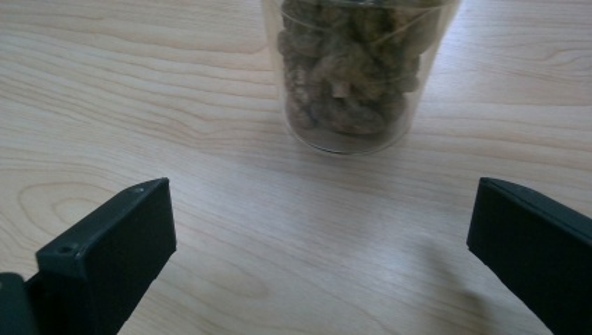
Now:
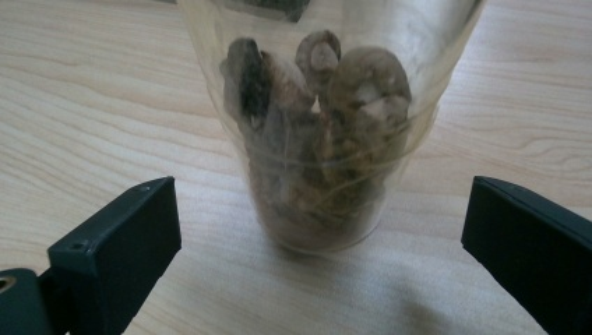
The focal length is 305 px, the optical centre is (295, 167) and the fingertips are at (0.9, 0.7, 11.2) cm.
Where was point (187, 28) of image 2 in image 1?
out of view
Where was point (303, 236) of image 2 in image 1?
[336, 142]
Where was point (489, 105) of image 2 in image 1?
[511, 25]
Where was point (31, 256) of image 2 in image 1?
[76, 174]
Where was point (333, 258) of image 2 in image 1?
[367, 160]
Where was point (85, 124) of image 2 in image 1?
[116, 66]
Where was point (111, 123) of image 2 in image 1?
[140, 64]
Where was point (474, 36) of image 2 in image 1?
out of view
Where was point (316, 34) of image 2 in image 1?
out of view
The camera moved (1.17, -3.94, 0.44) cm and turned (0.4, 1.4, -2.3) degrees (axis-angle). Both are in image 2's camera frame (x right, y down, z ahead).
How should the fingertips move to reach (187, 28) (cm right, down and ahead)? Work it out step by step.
In image 1: out of view, so can't triangulate
Depth by eye ≈ 22.5 cm
Right of the camera = (x − centre x) × depth ÷ focal length = (187 − 295) × 22.5 ÷ 305 = -8.0 cm
Down from the camera = (y − centre y) × depth ÷ focal length = (28 − 167) × 22.5 ÷ 305 = -10.3 cm
Offset = (right, down, depth) − fingertips = (-8.0, -10.3, 22.5) − (0.9, 0.7, 11.2) = (-8.9, -11.0, 11.3) cm
Is that point where the fingertips would close? no
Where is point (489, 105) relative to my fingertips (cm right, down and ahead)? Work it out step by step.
In image 1: (511, 25)
Lens distortion: small
Without the rotation = (511, 25) rotated by (-0.4, -1.4, 2.3) degrees = (505, 38)
Disparity in y = 38 − 105 = -67 px
Pixels from centre = 38 − 167 = -129 px
Depth = (focal length × move down − pixels from centre × move ahead) ÷ disparity = (305 × (-3.94) − (-129) × 0.44) ÷ (-67) = (-1201.7 − (-56.76)) ÷ (-67) = -1144.94 ÷ (-67) = 17.1 cm
Right of the camera = (x − centre x) × depth ÷ focal length = (489 − 295) × 17.1 ÷ 305 = 10.9 cm
Down from the camera = (y − centre y) × depth ÷ focal length = (105 − 167) × 17.1 ÷ 305 = -3.5 cm
Offset = (right, down, depth) − fingertips = (10.9, -3.5, 17.1) − (0.9, 0.7, 11.2) = (10.0, -4.2, 5.9) cm
Is that point where the fingertips would close? no
